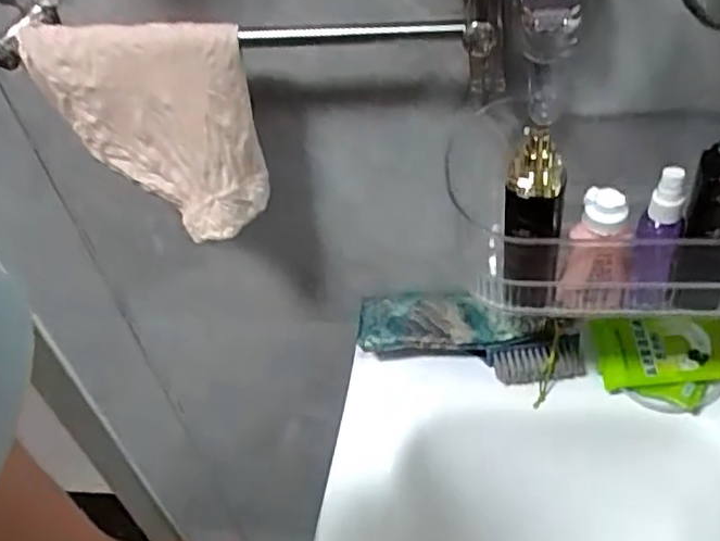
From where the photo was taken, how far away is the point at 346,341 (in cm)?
78.4

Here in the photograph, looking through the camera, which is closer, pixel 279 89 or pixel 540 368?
pixel 279 89

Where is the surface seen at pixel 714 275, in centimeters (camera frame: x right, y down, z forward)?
(26.6, 0.4, 48.3)

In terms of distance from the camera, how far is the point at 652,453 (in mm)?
614

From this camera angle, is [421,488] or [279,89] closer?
[279,89]

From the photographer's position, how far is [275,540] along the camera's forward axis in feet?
3.212

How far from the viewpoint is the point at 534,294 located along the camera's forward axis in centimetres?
52.4

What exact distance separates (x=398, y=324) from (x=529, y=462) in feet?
0.629

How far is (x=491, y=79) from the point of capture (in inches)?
22.17

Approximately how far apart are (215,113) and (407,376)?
1.061 feet

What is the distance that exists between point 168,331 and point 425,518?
1.259ft

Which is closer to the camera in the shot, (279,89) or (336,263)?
(279,89)

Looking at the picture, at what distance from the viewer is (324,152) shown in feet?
2.006

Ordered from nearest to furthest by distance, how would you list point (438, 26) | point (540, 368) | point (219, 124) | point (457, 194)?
point (438, 26) < point (219, 124) < point (457, 194) < point (540, 368)

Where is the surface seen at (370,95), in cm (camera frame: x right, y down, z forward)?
(1.0, -14.7, 56.5)

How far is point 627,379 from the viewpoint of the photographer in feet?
2.113

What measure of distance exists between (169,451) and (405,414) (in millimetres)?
414

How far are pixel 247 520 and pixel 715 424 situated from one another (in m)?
0.651

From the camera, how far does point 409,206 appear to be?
623 mm

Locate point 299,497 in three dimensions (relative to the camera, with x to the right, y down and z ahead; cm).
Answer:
(-8.4, 31.8, 94.5)

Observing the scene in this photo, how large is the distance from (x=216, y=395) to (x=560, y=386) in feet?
1.471

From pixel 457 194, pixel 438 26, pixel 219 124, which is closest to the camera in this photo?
pixel 438 26

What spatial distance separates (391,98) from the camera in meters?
0.562
